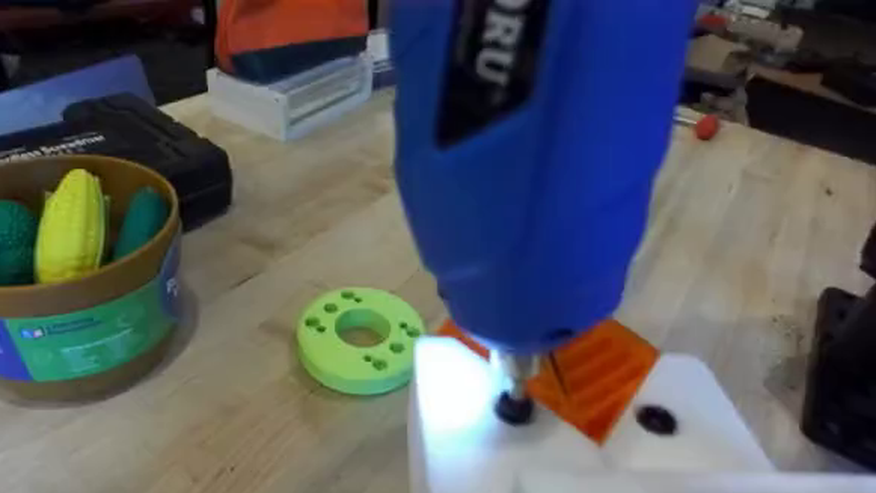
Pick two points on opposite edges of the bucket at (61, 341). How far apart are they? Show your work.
Actual size ~ 15.0 cm
Edges: (45, 159), (45, 400)
Apparent size = 400 - 159 = 241 px
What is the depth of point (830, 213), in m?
0.62
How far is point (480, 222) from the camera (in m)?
0.09
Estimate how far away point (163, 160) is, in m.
0.44
